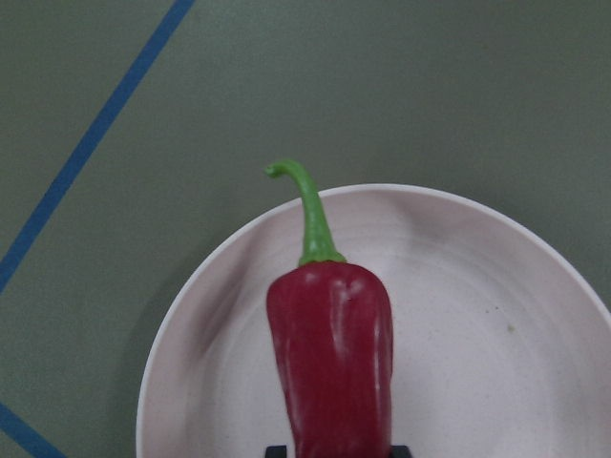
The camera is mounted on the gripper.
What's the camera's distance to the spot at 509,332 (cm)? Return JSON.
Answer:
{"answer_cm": 18.7}
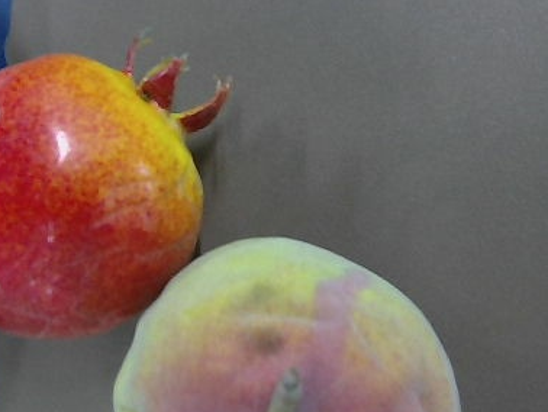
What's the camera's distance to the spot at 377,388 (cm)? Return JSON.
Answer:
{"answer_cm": 14.1}
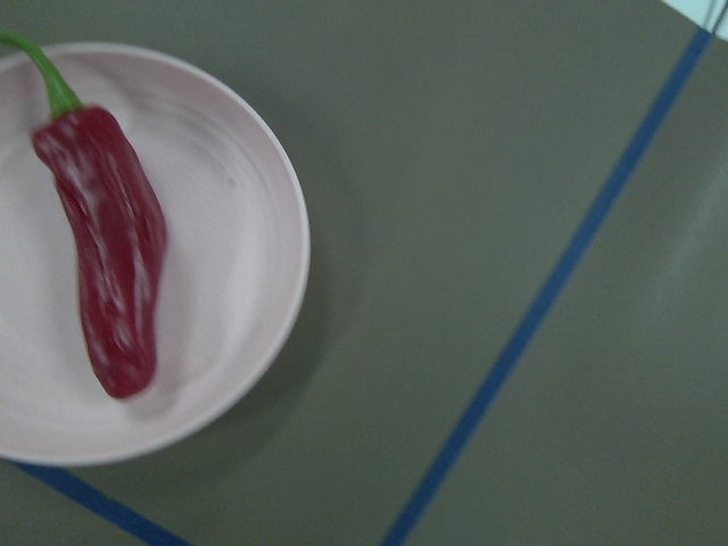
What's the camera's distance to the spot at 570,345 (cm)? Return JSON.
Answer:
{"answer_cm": 28.5}
